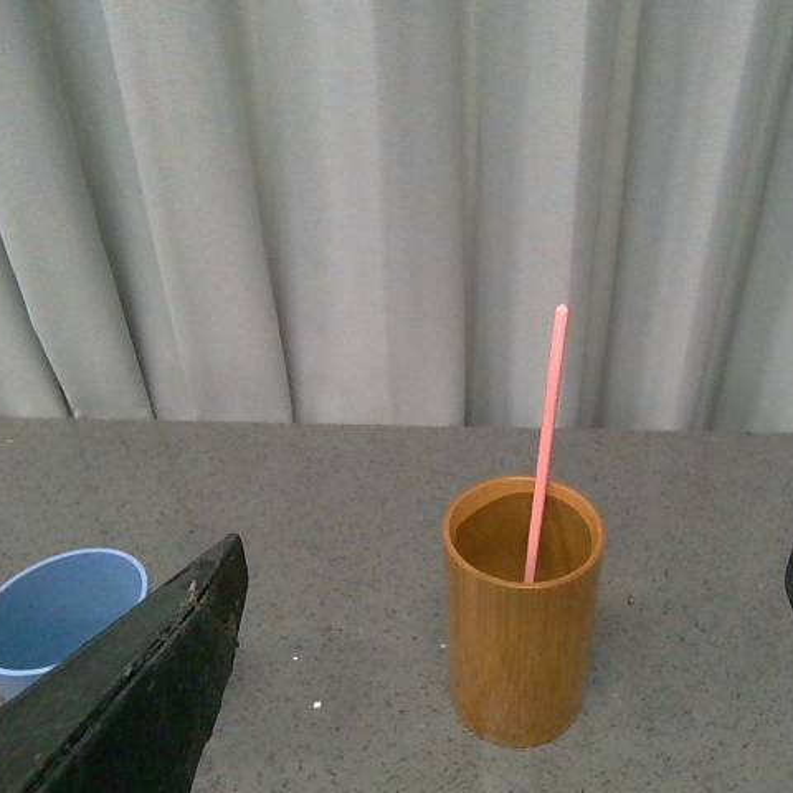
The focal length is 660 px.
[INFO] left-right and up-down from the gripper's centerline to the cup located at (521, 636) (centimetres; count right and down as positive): [+2.6, +18.4]
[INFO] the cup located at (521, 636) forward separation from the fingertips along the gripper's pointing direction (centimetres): 14.1
